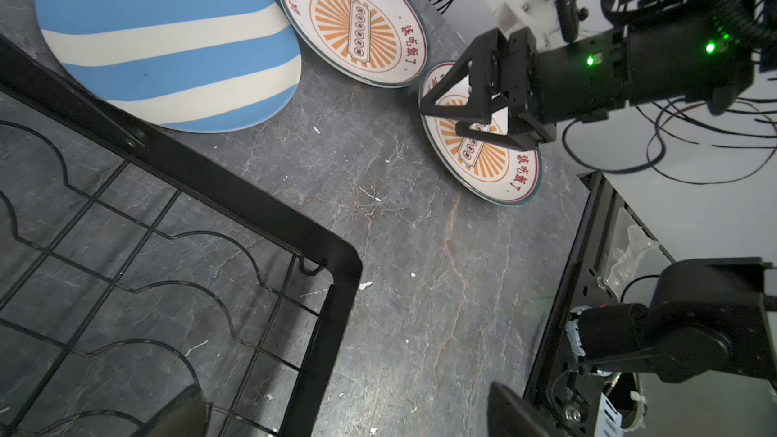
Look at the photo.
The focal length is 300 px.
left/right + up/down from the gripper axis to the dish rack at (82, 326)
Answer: The gripper should go 154 millimeters to the left and 41 millimeters down.
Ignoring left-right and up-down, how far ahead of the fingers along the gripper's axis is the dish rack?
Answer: I'd say 68 millimeters.
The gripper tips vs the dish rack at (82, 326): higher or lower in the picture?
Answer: In the picture, the gripper tips appear lower than the dish rack at (82, 326).
